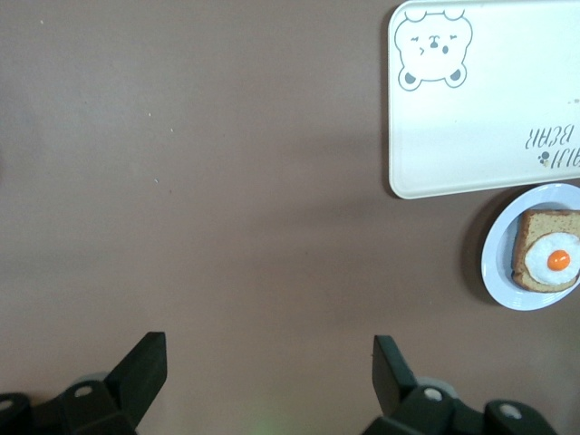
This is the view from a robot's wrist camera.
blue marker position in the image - can't see any blue marker
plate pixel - <498, 271>
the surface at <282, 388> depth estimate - 0.595 metres
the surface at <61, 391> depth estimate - 0.531 metres
